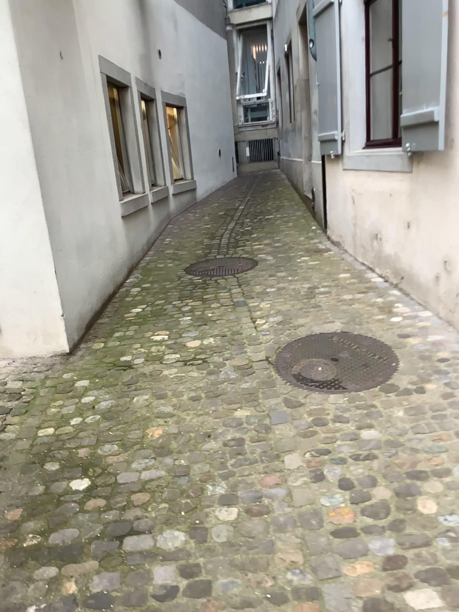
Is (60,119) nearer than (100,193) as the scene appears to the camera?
Yes

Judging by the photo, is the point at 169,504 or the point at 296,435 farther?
the point at 296,435

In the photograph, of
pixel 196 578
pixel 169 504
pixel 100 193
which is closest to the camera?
pixel 196 578

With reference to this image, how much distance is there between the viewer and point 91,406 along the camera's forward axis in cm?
285

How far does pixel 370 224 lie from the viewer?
433cm

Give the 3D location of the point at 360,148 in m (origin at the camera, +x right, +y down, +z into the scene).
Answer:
(1.19, -1.35, 4.55)

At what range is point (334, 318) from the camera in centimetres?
362

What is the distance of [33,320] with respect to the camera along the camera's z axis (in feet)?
11.7

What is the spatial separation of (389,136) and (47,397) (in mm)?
3226

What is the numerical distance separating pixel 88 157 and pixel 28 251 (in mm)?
1137

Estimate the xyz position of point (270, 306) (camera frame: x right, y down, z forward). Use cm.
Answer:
(32, 5, 394)

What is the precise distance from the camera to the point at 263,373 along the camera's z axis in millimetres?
3010

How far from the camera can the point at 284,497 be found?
206 centimetres

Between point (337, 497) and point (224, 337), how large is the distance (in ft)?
5.35

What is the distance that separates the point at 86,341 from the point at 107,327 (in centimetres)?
24

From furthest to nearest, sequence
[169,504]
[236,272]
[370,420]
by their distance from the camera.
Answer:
1. [236,272]
2. [370,420]
3. [169,504]

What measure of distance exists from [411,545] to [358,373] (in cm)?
120

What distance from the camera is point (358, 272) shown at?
14.7ft

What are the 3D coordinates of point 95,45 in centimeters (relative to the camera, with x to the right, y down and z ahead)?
(-123, -235, 471)

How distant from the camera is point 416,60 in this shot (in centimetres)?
328

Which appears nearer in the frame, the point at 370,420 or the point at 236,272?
the point at 370,420

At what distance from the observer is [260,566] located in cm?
177

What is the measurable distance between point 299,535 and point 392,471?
514 mm
